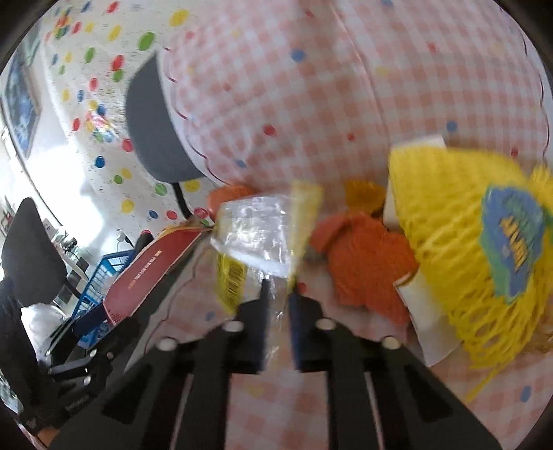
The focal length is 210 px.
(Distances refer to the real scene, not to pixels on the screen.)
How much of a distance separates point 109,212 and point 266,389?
836 millimetres

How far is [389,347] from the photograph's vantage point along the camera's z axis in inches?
2.59

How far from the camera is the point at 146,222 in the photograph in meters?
0.659

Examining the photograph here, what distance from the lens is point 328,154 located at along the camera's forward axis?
23.3 cm

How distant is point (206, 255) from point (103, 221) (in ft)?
2.484

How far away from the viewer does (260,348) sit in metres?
0.073

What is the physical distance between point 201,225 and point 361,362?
32.6 centimetres

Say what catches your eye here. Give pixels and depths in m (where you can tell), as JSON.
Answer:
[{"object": "orange net", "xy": [366, 269]}, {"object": "red box", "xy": [148, 273], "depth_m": 0.170}, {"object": "yellow foam net", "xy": [460, 242]}]

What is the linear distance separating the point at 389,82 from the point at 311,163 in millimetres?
137

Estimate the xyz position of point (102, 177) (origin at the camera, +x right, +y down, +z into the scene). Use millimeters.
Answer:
(-570, -185, 510)

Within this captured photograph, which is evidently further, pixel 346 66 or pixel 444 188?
pixel 346 66

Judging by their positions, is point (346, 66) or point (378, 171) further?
point (378, 171)

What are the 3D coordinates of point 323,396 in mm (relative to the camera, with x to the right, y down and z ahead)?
(32, 109, 110)

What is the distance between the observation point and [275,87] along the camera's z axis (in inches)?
7.63

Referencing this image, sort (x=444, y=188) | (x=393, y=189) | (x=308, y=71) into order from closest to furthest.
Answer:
(x=444, y=188), (x=393, y=189), (x=308, y=71)

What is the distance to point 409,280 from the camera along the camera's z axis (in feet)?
0.375

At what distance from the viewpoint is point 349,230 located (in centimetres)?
17.9

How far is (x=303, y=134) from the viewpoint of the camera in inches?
8.80
